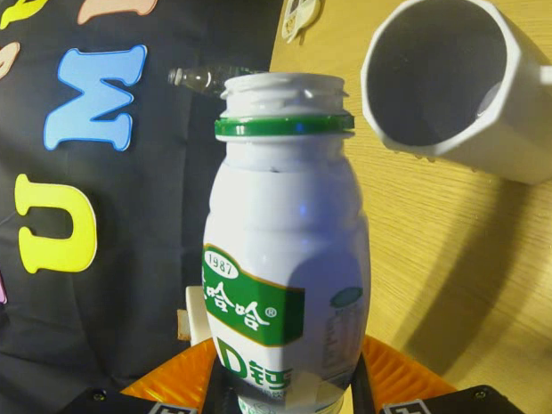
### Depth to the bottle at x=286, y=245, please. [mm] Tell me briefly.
The depth of the bottle at x=286, y=245 is 71 mm.

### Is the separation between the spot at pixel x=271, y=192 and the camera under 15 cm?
yes

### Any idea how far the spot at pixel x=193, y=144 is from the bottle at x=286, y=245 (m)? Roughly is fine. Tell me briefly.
The straight-line distance between the spot at pixel x=193, y=144 and the bottle at x=286, y=245 is 0.72 m.

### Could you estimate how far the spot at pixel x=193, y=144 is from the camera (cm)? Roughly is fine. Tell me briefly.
Along the camera's viewing axis, the spot at pixel x=193, y=144 is 73 cm out.

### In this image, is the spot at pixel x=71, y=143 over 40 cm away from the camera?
yes

